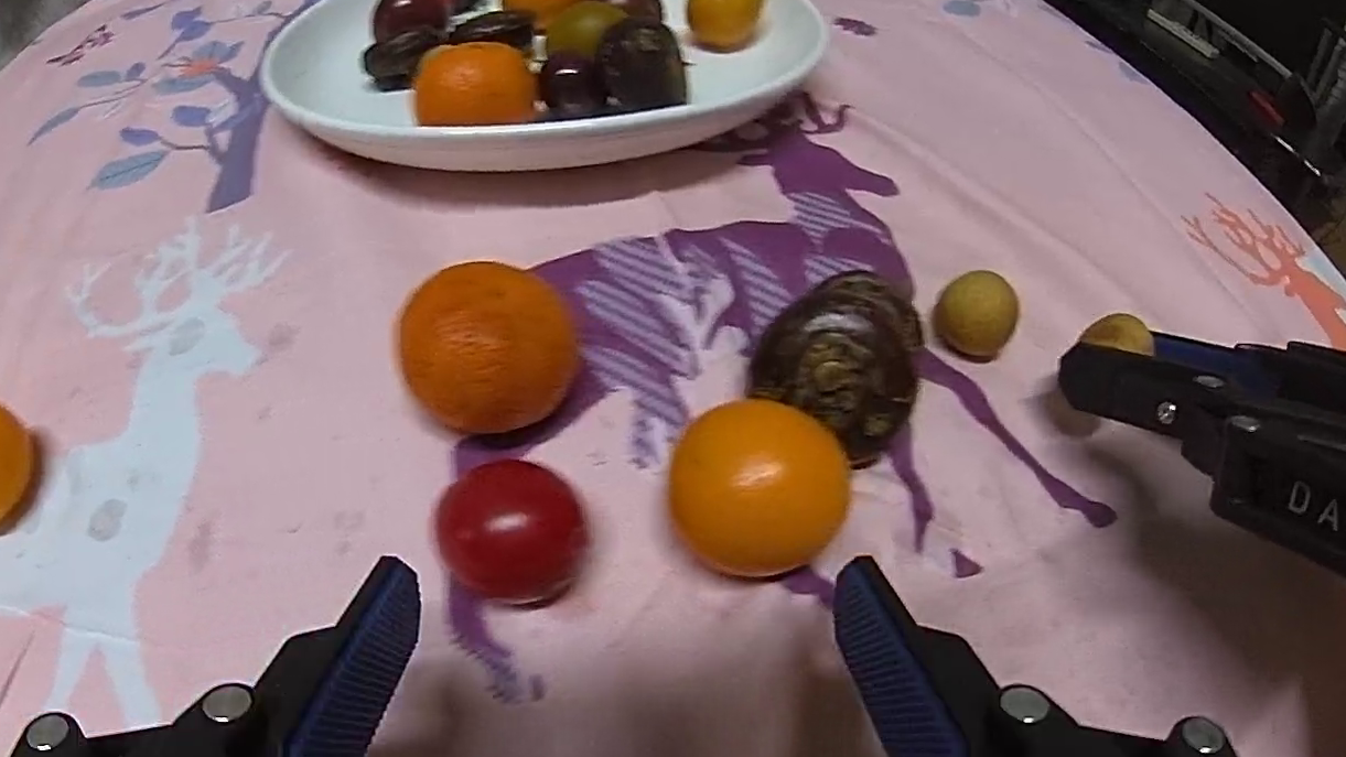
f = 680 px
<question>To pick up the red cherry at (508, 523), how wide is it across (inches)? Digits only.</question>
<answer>1.2</answer>
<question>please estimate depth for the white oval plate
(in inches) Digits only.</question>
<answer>10.5</answer>
